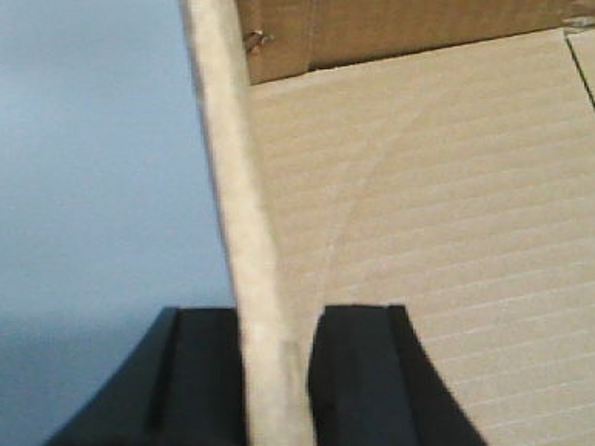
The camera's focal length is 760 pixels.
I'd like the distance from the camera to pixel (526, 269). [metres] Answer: 0.295m
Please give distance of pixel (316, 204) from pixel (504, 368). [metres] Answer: 0.089m
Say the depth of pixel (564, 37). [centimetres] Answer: 32.7cm
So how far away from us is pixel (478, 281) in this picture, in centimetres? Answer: 29.2cm
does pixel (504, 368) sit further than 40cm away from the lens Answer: no
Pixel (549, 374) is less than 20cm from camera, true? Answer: no
